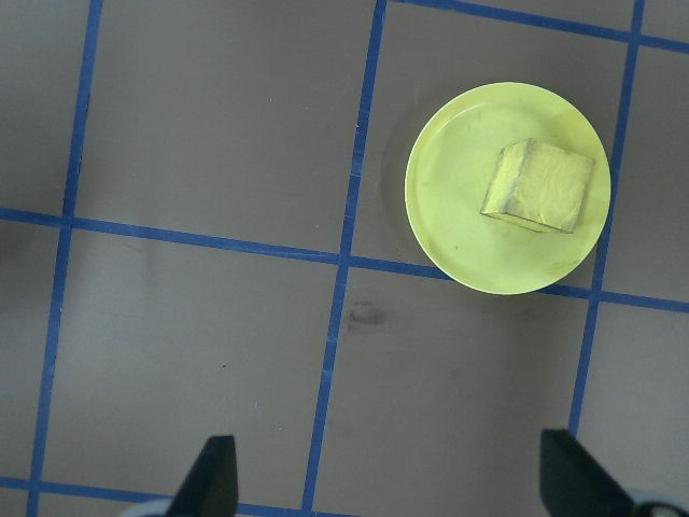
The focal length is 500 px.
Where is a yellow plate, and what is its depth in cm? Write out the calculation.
Position in the image: (498, 257)
Edge pixels: (507, 83), (507, 293)
Apparent span = 293 - 83 = 210 px
True span ~ 18.6 cm
Depth = focal length * true span / apparent span = 500 * 18.6 / 210 = 44.3 cm
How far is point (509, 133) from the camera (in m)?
0.452
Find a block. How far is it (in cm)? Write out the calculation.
Position in the image: (536, 189)
Edge pixels: (496, 172), (583, 200)
Apparent span = sqrt((583 - 496)**2 + (200 - 172)**2) = 91 px
True span ~ 7.5 cm
Depth = focal length * true span / apparent span = 500 * 7.5 / 91 = 41.2 cm
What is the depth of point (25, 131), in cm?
42.9
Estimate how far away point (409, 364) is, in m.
0.459
